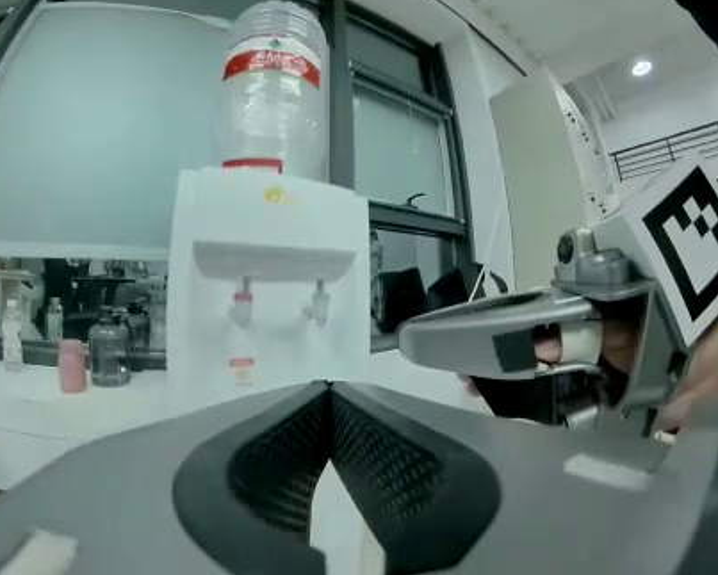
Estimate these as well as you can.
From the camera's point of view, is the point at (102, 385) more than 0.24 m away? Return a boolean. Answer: true
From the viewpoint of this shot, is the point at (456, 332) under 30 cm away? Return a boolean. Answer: true
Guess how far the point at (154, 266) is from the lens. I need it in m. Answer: 0.797
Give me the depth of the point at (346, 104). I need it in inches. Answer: 44.2
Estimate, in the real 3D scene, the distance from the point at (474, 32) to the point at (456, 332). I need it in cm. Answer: 256.7
